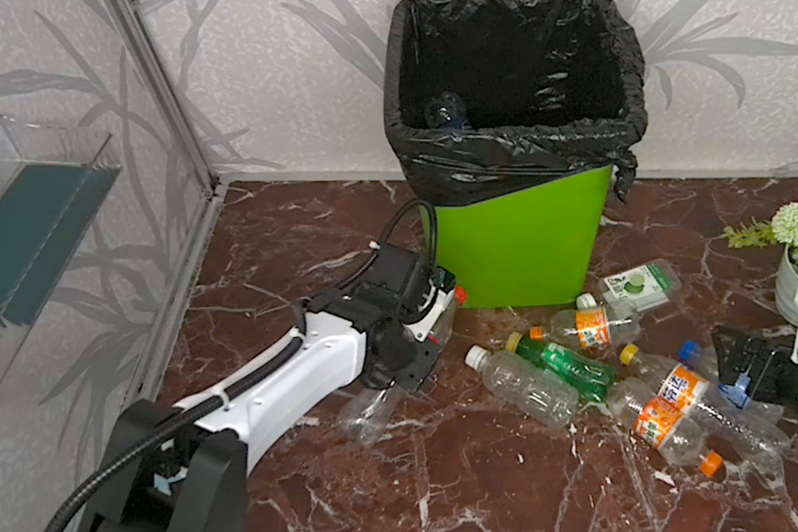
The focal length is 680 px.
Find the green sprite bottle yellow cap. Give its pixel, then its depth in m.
(591, 378), 0.916 m
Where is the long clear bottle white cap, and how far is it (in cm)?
(511, 376), 92.4 cm
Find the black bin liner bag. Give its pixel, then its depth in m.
(597, 118), 0.765 m
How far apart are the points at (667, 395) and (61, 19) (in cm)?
94.7
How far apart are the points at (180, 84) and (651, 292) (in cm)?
84.0
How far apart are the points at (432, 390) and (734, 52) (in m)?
0.713
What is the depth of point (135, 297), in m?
1.058
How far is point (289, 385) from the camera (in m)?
0.538
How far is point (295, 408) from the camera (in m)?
0.553
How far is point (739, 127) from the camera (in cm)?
121.5
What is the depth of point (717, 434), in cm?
91.2
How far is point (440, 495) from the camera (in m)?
0.875
